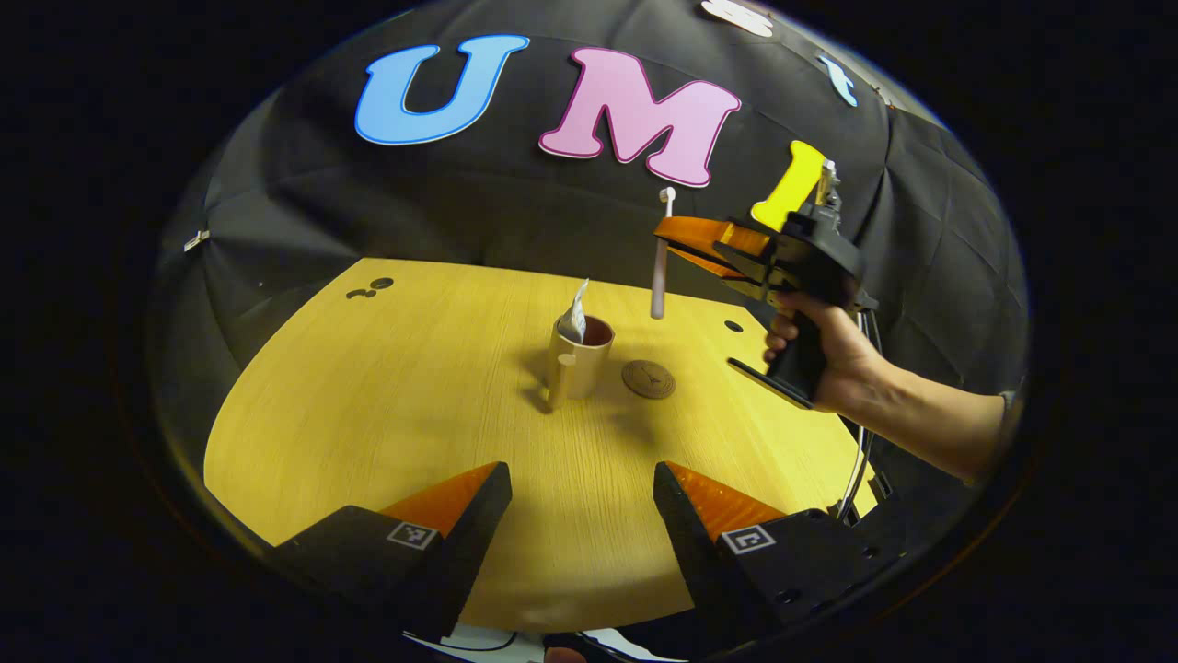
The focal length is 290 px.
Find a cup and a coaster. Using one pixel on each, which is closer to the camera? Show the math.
Cup: pixel (591, 353), depth ≈ 33.8 cm
Coaster: pixel (648, 378), depth ≈ 45.5 cm
Compare the depths: 33.8 < 45.5
Closer: cup
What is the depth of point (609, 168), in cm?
47.2
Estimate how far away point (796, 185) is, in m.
0.48
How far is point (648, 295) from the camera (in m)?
0.71
